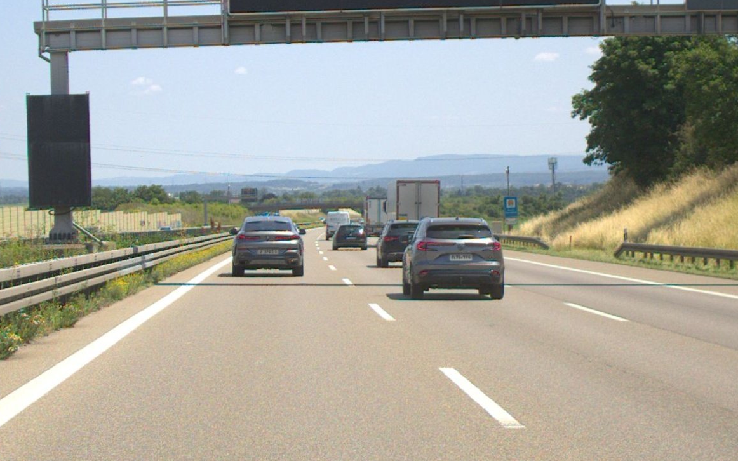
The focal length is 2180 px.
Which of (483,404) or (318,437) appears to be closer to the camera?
(318,437)

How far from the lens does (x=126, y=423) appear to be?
1577 cm

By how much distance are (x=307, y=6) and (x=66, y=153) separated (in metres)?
6.84

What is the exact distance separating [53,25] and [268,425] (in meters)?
38.2

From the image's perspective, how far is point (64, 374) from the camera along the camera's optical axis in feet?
67.5

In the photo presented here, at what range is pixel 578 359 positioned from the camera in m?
23.6

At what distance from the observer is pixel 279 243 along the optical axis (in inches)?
2281

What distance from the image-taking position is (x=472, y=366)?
22.2m

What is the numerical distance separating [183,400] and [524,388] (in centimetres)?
328

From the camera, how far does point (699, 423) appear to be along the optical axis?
1614cm

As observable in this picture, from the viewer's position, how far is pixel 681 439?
589 inches

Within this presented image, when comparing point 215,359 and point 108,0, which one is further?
point 108,0

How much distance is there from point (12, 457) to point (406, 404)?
487 centimetres

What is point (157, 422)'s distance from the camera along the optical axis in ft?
52.3

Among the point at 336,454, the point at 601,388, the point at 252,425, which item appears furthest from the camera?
the point at 601,388

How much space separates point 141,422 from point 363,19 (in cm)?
3787

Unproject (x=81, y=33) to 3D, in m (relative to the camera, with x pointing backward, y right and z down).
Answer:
(-52.96, -7.01, -4.78)

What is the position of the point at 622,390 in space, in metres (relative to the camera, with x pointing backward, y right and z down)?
(-19.31, 2.24, 1.40)

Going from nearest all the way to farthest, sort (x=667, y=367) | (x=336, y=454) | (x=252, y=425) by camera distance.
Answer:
(x=336, y=454)
(x=252, y=425)
(x=667, y=367)

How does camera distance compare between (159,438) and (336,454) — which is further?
(159,438)

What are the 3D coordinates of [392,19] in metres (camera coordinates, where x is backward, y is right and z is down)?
(-53.19, 0.56, -5.11)

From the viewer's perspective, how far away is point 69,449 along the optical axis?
1399 centimetres

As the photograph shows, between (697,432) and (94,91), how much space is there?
38307 millimetres
